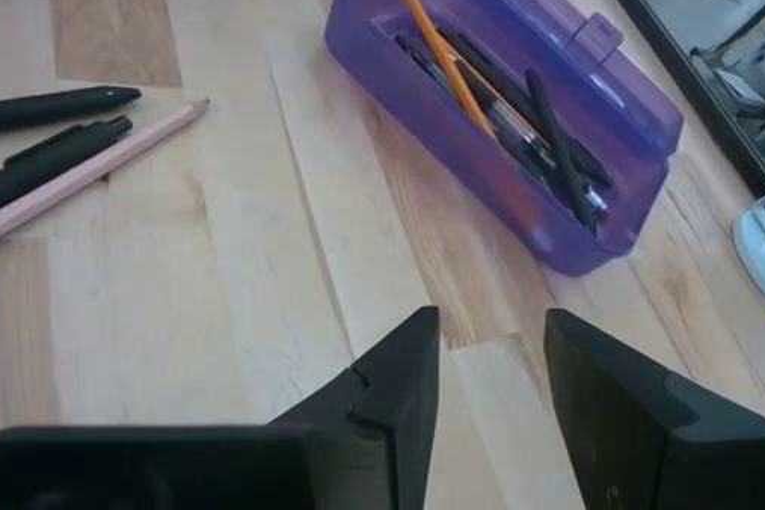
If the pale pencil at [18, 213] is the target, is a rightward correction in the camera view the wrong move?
yes
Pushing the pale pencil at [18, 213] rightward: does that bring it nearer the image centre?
yes
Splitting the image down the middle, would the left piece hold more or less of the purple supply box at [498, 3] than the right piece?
less
